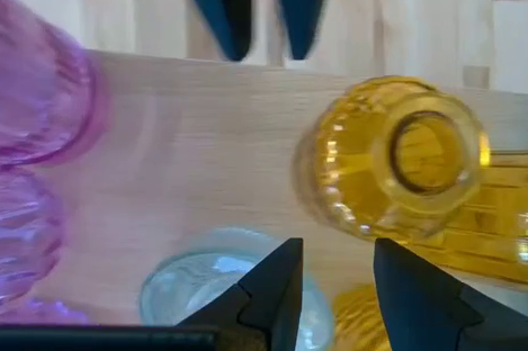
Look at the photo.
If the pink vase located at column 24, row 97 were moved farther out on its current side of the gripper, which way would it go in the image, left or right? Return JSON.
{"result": "left"}
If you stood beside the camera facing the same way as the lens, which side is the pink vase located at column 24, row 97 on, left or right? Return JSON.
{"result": "left"}
